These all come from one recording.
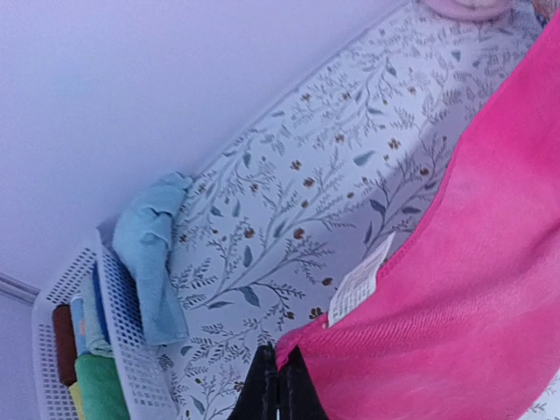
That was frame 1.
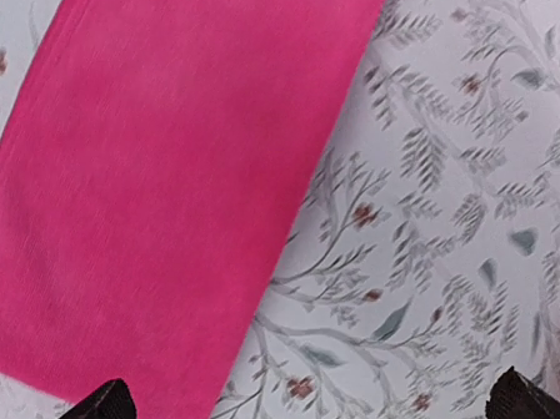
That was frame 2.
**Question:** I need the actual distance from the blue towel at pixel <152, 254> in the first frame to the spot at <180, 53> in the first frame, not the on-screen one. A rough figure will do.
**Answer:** Approximately 0.30 metres.

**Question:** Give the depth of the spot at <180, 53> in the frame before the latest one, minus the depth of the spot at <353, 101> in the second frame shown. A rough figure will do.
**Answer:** 0.17 metres.

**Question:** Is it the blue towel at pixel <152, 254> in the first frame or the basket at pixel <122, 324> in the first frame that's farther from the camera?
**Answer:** The blue towel.

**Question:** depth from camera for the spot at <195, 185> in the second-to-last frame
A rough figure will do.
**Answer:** Approximately 0.51 metres.

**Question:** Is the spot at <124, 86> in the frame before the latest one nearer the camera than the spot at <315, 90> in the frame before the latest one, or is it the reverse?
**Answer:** The spot at <124, 86> in the frame before the latest one.

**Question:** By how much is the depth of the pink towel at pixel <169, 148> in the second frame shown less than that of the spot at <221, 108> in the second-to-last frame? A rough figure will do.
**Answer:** 0.30 metres.

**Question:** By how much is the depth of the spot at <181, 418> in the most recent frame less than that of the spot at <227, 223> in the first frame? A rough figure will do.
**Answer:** 0.23 metres.

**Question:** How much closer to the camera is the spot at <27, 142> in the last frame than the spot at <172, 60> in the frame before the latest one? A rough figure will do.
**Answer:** 0.21 metres.

